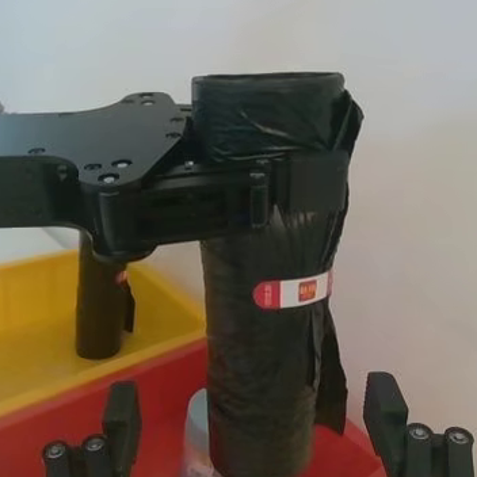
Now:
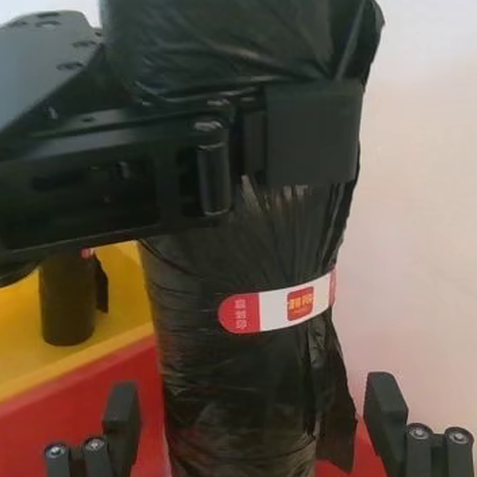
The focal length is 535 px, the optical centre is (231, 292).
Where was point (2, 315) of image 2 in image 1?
[41, 331]
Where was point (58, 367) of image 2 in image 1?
[97, 372]
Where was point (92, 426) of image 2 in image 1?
hidden
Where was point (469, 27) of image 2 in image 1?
[434, 109]
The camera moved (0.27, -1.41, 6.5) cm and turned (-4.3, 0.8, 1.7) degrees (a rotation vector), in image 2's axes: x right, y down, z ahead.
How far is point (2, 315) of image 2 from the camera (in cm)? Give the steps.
Same point in image 1: (41, 331)
Lens distortion: small
Corrected for the turn = (41, 331) rotated by (4.3, -0.8, -1.7) degrees = (34, 297)
Parallax in x = 34 − 2 = 32 px
Pixels from centre = 34 − 231 = -197 px
Depth = (focal length × move right − pixels from centre × move ahead) / parallax = (535 × 0.27 − (-197) × 6.5) / 32 = (144.45 − (-1280.5)) / 32 = 1424.95 / 32 = 44.5 cm
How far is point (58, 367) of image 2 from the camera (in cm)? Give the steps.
Same point in image 1: (97, 372)
Lens distortion: small
Corrected for the turn = (97, 372) rotated by (4.3, -0.8, -1.7) degrees = (92, 336)
Parallax in x = 92 − 58 = 34 px
Pixels from centre = 92 − 231 = -139 px
Depth = (focal length × move right − pixels from centre × move ahead) / parallax = (535 × 0.27 − (-139) × 6.5) / 34 = (144.45 − (-903.5)) / 34 = 1047.95 / 34 = 30.8 cm
